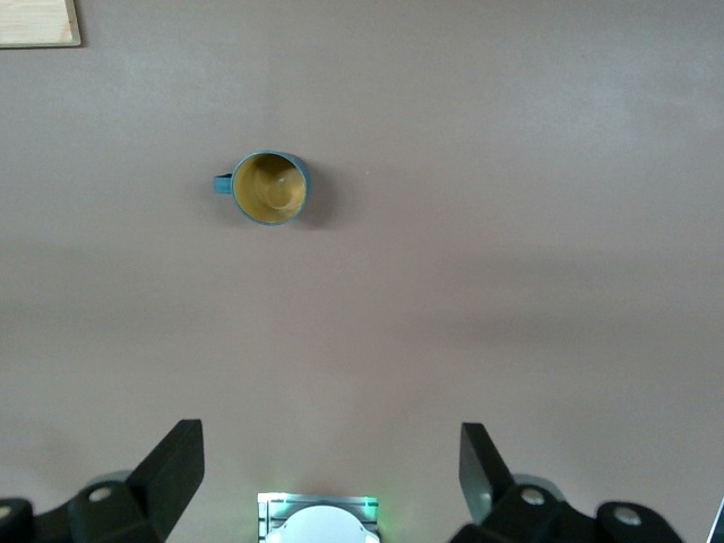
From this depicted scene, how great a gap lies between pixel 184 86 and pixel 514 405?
25.30 inches

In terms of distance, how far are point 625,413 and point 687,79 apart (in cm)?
48.1

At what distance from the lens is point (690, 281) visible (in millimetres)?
618

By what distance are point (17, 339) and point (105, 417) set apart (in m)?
0.170

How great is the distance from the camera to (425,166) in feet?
1.870

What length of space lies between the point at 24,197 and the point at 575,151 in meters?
0.728

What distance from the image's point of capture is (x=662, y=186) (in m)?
0.579

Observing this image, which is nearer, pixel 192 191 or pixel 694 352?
pixel 192 191

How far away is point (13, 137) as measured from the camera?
1.818ft

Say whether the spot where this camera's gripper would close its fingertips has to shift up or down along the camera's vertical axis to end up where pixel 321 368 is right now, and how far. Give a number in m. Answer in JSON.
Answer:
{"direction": "down", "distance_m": 0.081}

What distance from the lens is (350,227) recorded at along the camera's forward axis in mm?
592

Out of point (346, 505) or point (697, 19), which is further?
point (346, 505)

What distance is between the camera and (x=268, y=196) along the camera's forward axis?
579 millimetres

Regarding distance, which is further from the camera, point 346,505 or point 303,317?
point 346,505

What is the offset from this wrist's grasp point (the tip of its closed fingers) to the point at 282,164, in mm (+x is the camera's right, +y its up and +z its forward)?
(-96, 201, 404)

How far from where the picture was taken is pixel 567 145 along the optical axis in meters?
0.564

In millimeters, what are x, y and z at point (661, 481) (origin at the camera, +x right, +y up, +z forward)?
(489, -344, 715)

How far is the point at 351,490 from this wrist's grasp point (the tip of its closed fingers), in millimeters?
626

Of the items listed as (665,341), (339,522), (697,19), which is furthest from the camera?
(339,522)

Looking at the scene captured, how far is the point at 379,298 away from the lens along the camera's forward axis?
2.035 feet

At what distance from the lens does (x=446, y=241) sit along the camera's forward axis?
1.963 ft

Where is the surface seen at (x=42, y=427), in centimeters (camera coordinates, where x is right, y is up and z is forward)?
(-50.2, -23.9, 67.4)

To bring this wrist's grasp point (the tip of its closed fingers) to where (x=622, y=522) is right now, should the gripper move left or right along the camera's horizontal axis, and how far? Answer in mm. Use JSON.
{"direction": "right", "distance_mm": 66}

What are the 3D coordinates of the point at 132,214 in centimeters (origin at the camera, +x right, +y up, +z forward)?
(-31.1, 7.9, 58.4)

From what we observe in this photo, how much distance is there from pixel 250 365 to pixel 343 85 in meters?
0.411

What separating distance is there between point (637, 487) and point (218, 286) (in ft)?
2.442

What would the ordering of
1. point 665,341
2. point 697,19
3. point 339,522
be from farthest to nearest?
point 339,522, point 665,341, point 697,19
